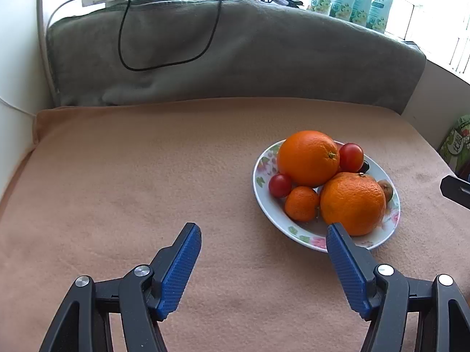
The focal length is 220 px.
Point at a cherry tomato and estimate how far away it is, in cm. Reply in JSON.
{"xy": [281, 184], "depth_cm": 22.8}
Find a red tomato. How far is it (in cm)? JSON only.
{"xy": [351, 153], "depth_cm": 23.5}
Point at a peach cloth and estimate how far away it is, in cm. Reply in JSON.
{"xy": [110, 184], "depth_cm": 23.1}
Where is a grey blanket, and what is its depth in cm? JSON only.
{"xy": [267, 50], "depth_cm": 33.3}
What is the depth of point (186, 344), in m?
0.127
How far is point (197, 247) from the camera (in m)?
0.107
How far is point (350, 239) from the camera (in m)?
0.094
